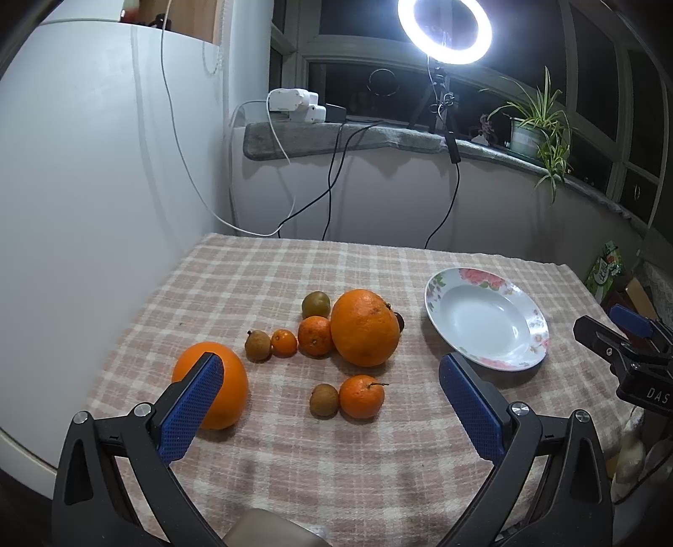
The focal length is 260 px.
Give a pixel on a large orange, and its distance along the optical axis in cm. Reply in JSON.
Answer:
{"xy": [364, 326], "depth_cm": 21.1}

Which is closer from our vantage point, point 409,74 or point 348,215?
point 348,215

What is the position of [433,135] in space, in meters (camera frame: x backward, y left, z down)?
(-0.457, -0.217, -0.307)

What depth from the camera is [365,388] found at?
7.51 inches

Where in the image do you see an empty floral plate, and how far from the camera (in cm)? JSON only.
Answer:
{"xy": [483, 322], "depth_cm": 28.8}

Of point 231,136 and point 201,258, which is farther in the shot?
point 231,136

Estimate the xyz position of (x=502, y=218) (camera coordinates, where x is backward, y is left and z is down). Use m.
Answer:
(-0.543, -0.435, -0.156)

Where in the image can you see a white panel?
(105, 169)

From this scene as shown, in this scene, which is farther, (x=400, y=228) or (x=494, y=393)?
(x=400, y=228)

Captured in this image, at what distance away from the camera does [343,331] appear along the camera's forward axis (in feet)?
0.710

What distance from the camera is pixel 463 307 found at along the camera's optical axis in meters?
0.310

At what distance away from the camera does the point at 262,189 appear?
1.822 feet

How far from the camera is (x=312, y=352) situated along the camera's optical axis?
0.813 feet

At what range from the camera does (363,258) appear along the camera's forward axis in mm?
406

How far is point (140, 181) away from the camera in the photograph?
26.0cm

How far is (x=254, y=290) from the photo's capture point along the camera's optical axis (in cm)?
33.0

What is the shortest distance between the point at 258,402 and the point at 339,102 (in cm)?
132.3

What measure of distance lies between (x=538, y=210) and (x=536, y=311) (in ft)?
1.422

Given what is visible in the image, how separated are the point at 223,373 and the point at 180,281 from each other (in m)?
0.289

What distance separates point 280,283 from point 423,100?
0.553m
